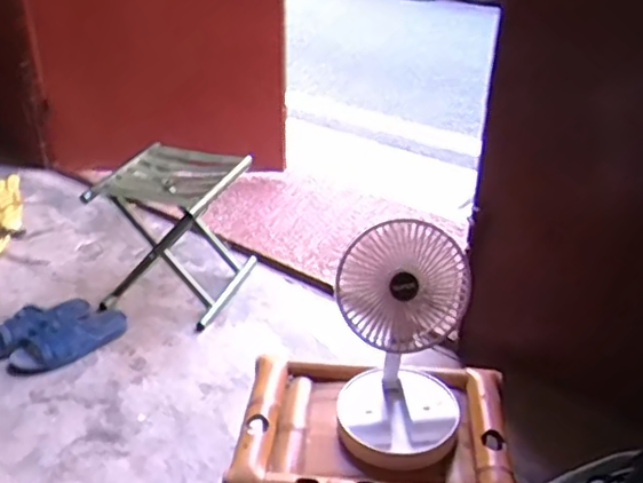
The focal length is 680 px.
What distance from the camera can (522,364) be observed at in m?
1.46

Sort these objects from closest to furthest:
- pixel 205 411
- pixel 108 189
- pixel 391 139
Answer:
pixel 205 411 → pixel 108 189 → pixel 391 139

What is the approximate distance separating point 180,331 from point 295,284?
307 mm

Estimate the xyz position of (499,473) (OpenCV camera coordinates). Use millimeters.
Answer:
(221, 287, 838)

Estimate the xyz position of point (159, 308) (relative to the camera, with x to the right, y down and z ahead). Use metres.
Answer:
(-0.380, 0.157, 1.587)

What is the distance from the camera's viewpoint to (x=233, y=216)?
1989 millimetres

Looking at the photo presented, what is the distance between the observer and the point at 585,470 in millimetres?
936

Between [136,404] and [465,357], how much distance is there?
70.3cm

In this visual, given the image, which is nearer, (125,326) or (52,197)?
(125,326)

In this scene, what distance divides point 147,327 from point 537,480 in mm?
868

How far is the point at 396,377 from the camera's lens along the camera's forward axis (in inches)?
37.62

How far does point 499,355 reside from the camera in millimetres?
1460

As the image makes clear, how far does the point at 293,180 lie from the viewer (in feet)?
7.45

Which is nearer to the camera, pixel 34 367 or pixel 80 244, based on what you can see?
pixel 34 367

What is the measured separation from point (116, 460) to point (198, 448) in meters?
0.14

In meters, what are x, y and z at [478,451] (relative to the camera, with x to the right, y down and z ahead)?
(0.203, 0.271, 0.873)

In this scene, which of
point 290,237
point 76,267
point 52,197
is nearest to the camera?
point 76,267

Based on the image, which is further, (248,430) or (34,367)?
(34,367)

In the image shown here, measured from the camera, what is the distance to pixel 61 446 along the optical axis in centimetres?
121.0

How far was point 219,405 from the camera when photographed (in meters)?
1.31

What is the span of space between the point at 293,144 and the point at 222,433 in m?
1.74

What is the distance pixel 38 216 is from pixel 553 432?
153.5 cm

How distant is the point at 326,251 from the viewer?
1.87m
